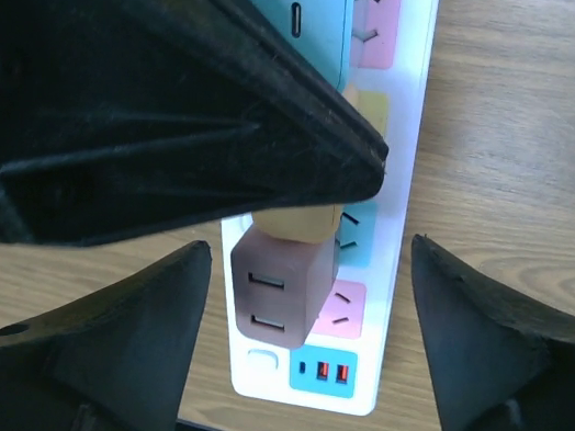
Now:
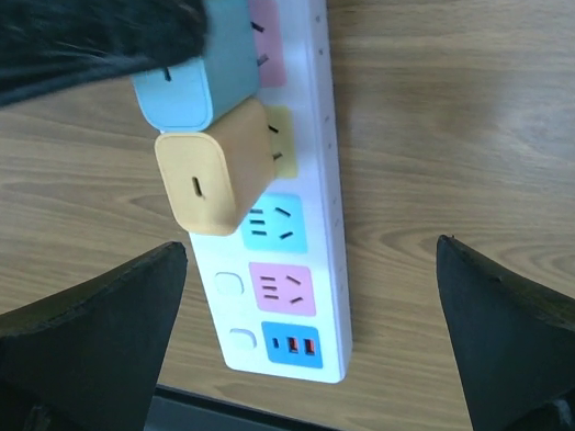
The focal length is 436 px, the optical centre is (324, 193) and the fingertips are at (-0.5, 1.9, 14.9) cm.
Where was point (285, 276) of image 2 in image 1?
[334, 293]
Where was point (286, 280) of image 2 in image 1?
[334, 297]
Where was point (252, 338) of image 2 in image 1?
[275, 360]
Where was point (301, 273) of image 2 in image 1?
[354, 290]
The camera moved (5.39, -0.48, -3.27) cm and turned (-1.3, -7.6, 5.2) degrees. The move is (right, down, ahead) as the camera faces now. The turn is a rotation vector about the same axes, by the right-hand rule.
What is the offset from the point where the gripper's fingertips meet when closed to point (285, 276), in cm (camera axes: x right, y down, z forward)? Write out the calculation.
In image 1: (334, 293)
Lens distortion: small
Corrected for the turn = (334, 293) rotated by (1.3, 7.6, -5.2) degrees = (401, 280)
Disparity in x = 401 - 285 = 116 px
Pixels from centre = 401 - 324 = 77 px
Depth = (focal length * move right - pixels from centre * move ahead) / disparity = (436 * 5.39 - 77 * (-3.27)) / 116 = (2350.04 - (-251.79)) / 116 = 2601.83 / 116 = 22.4 cm
Right of the camera = (x - centre x) * depth / focal length = (285 - 324) * 22.4 / 436 = -2.0 cm
Down from the camera = (y - centre y) * depth / focal length = (276 - 193) * 22.4 / 436 = 4.3 cm
From the fingertips = (right, down, depth) - fingertips = (-2.0, 4.3, 22.4) - (-0.5, 1.9, 14.9) = (-1.5, 2.4, 7.5) cm
Is that point where the fingertips would close? no
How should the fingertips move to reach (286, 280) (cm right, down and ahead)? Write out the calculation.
In image 1: (334, 297)
Lens distortion: small
Corrected for the turn = (334, 297) rotated by (1.3, 7.6, -5.2) degrees = (401, 284)
Disparity in x = 401 - 286 = 115 px
Pixels from centre = 401 - 324 = 77 px
Depth = (focal length * move right - pixels from centre * move ahead) / disparity = (436 * 5.39 - 77 * (-3.27)) / 115 = (2350.04 - (-251.79)) / 115 = 2601.83 / 115 = 22.6 cm
Right of the camera = (x - centre x) * depth / focal length = (286 - 324) * 22.6 / 436 = -2.0 cm
Down from the camera = (y - centre y) * depth / focal length = (280 - 193) * 22.6 / 436 = 4.5 cm
From the fingertips = (right, down, depth) - fingertips = (-2.0, 4.5, 22.6) - (-0.5, 1.9, 14.9) = (-1.5, 2.6, 7.7) cm
Is that point where the fingertips would close? no
